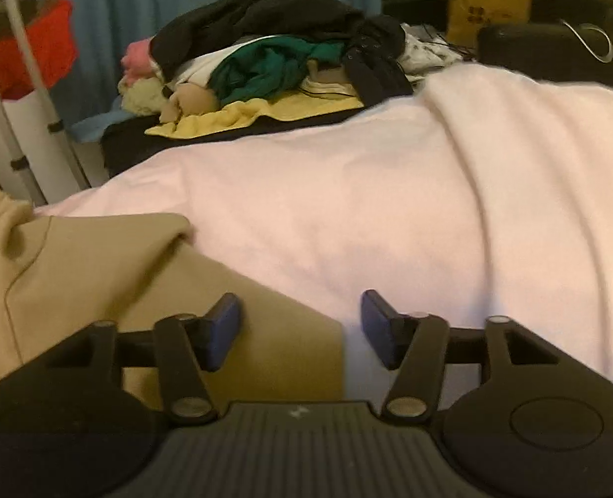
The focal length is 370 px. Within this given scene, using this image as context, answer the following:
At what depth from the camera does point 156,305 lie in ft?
0.46

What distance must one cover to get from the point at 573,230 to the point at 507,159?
5.8 cm

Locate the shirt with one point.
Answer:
[47,293]

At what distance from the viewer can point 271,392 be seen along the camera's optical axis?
0.12 meters

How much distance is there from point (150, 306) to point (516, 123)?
0.771ft

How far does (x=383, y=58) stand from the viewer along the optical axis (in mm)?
709

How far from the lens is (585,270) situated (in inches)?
5.21

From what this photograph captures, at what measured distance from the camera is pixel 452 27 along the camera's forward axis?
3.192 feet

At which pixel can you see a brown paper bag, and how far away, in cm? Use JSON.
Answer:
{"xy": [487, 1], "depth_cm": 85.5}

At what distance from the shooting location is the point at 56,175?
2.758 ft

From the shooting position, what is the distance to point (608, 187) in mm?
156

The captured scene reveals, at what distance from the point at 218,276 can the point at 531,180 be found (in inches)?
6.43

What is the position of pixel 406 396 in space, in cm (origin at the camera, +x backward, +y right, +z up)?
(-6.4, 1.9, -2.8)

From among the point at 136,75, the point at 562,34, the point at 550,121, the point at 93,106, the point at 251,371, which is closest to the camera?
the point at 251,371

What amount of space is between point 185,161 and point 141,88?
77.2 centimetres

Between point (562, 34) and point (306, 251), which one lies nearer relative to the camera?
point (306, 251)

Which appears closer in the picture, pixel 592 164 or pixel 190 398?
pixel 190 398

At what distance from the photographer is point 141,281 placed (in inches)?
5.74

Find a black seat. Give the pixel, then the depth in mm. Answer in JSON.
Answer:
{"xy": [557, 41], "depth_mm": 546}

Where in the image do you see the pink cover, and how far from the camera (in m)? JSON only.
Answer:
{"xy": [443, 229], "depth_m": 0.164}

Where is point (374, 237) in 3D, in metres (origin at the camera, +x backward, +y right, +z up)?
(-0.170, 0.032, 0.005)
